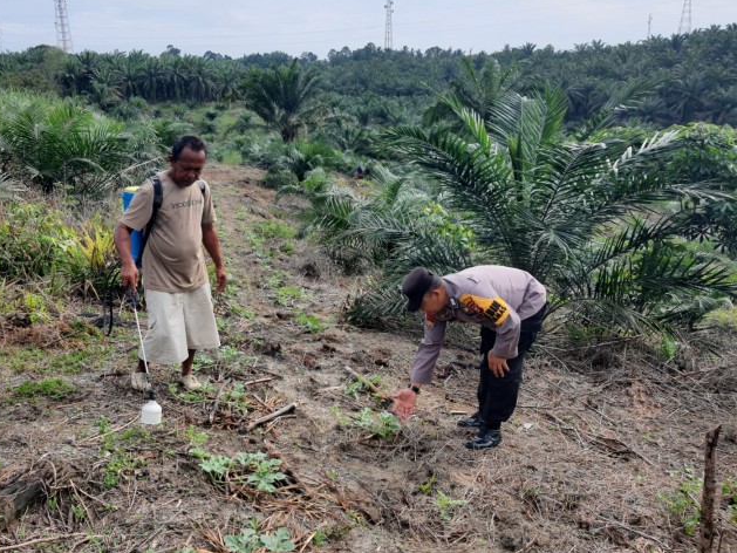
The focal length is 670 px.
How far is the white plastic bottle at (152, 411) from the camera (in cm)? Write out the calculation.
Edge pixels: (151, 399), (151, 425)
Actual span ≈ 15.0 cm
Apparent span = 425 - 399 = 26 px
Distance = focal length · actual span / apparent span = 670 · 15.0 / 26 = 386.5 cm
